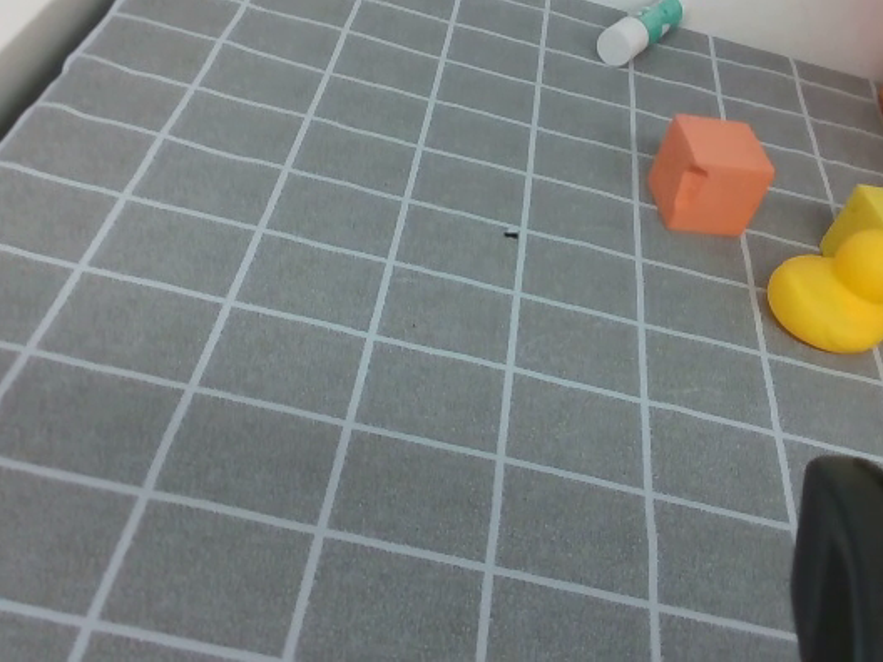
Operator: Planning a pinch grasp on the orange cube at (713, 173): how wide is it? Give it in m. Just the number.
Robot: 0.053
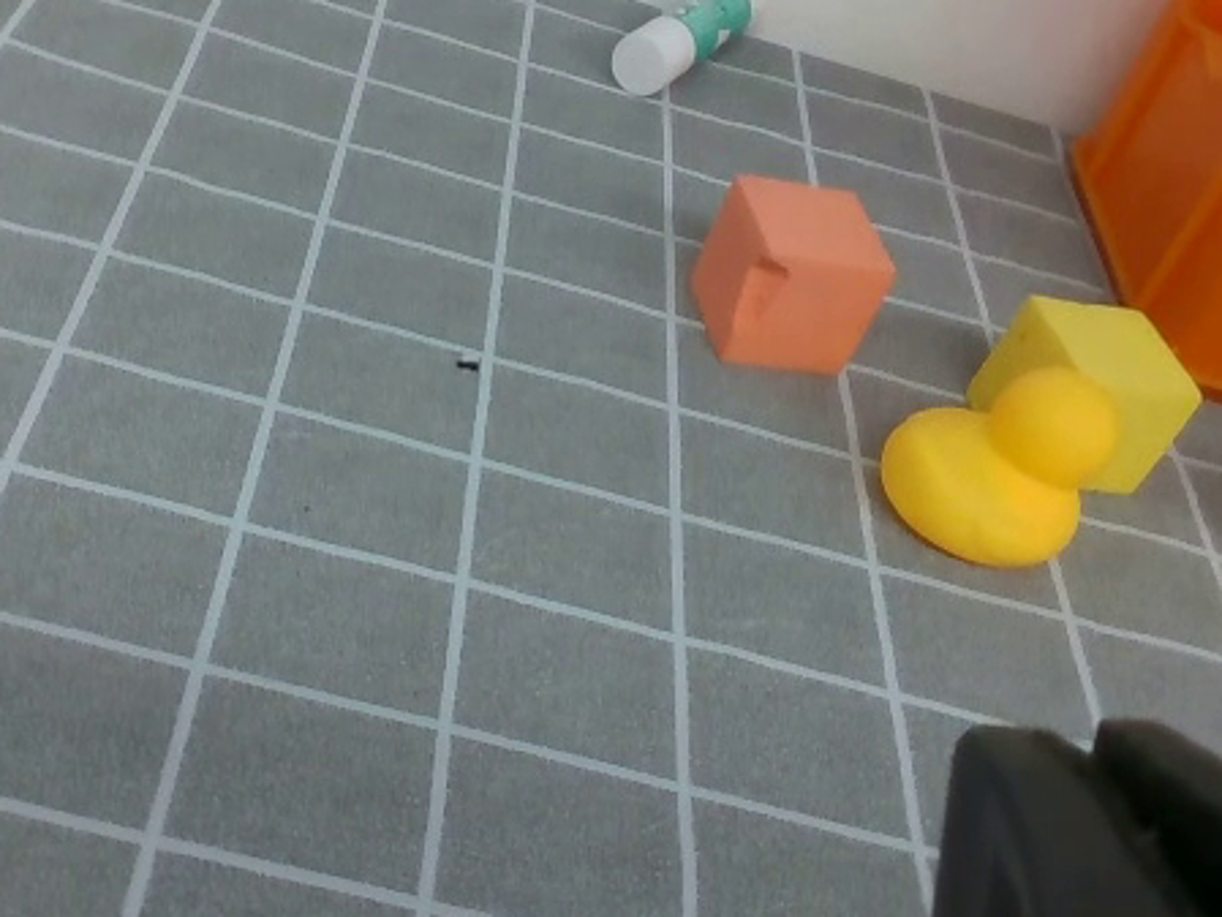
Operator: Planning a pinch grasp on the yellow duck at (983, 482): how wide is it? Give it in m. Just the number.
Robot: 0.054
